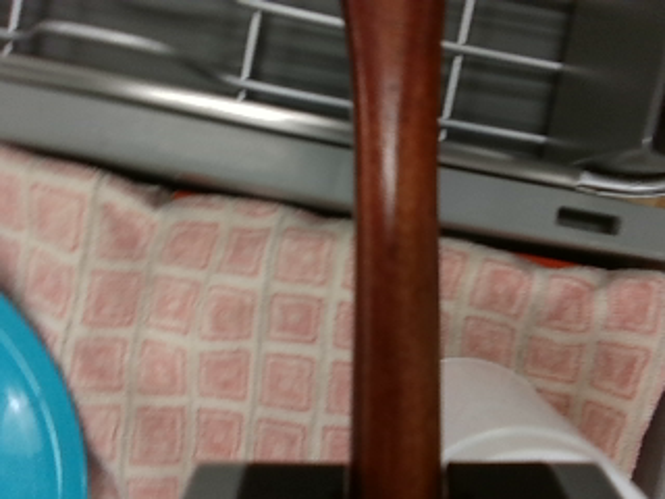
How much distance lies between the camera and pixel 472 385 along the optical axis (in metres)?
0.190

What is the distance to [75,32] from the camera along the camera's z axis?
8.65 inches

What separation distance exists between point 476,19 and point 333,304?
14.5cm

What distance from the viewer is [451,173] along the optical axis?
0.631 ft

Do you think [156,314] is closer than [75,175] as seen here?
No

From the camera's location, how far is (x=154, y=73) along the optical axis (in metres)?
0.269

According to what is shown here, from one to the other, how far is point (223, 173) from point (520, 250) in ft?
0.335

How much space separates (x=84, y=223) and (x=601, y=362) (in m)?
0.172

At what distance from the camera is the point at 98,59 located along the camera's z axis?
0.876 ft

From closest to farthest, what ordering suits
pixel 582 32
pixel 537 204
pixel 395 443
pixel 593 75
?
pixel 395 443 → pixel 537 204 → pixel 593 75 → pixel 582 32

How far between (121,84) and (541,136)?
0.167 meters

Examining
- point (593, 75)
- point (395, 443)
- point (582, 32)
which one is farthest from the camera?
point (582, 32)

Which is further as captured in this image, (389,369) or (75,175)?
(75,175)

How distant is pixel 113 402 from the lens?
0.692ft

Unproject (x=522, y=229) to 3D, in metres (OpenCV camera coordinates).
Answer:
(0.055, -0.006, 0.195)

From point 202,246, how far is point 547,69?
16.0 cm

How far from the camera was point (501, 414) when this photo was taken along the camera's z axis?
163mm

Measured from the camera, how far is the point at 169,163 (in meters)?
0.188

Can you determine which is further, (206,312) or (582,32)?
(582,32)

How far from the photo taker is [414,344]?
0.087 metres

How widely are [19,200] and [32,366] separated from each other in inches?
2.08

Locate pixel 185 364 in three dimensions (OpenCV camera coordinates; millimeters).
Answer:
(-54, 40, 218)

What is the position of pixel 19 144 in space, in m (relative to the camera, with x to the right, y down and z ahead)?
(-0.098, -0.031, 0.194)
